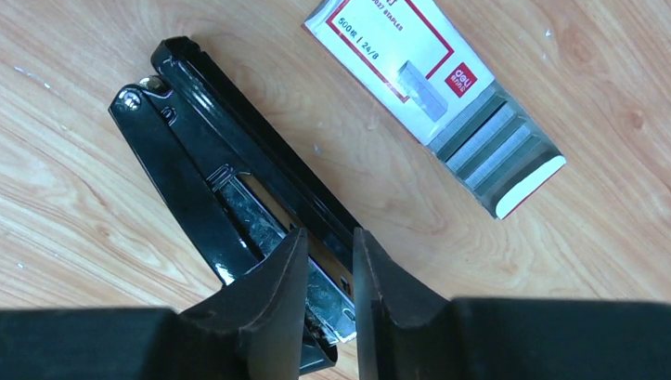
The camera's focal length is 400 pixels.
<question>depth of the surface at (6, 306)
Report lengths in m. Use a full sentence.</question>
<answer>The surface at (6, 306) sits 0.180 metres from the camera.</answer>
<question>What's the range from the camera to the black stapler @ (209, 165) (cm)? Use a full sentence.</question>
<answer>The distance between the lens and the black stapler @ (209, 165) is 14.1 centimetres.</answer>
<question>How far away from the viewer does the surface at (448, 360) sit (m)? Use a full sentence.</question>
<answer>Relative to the camera, the surface at (448, 360) sits at a depth of 0.038 metres.</answer>
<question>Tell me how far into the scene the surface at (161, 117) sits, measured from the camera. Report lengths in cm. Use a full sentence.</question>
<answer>Measured from the camera, the surface at (161, 117) is 13.3 centimetres away.</answer>
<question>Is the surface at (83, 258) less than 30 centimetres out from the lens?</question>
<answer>Yes</answer>
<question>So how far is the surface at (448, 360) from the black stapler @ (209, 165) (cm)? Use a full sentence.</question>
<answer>The straight-line distance between the surface at (448, 360) and the black stapler @ (209, 165) is 12.0 centimetres.</answer>
